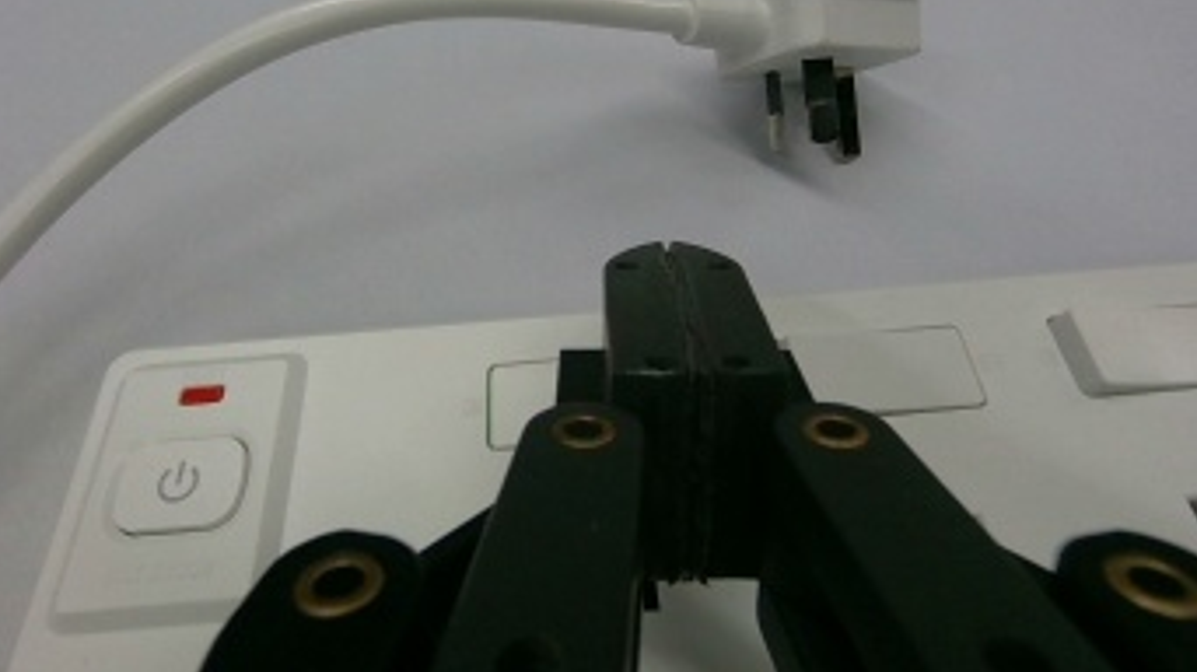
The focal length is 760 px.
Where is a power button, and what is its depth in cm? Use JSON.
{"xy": [183, 481], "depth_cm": 10.7}
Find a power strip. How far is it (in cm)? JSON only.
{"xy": [1111, 400], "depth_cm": 11.0}
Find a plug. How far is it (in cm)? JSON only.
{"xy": [827, 22], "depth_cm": 14.6}
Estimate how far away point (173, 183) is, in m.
0.176
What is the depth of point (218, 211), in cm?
17.0
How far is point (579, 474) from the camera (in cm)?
6.3
